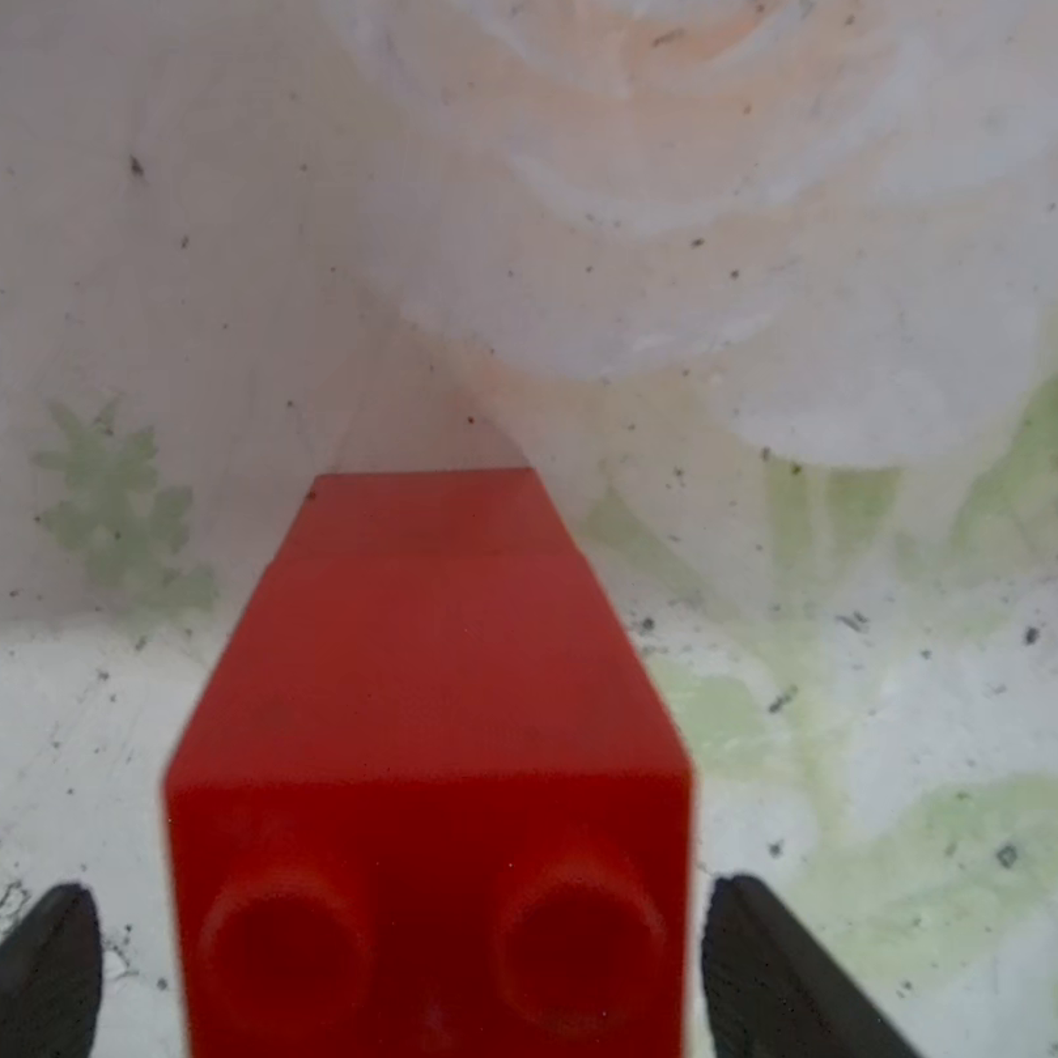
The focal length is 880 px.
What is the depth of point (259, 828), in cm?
5.1
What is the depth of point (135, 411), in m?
0.13
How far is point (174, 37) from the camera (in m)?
0.12
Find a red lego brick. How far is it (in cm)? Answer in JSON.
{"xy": [428, 787], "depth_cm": 5.1}
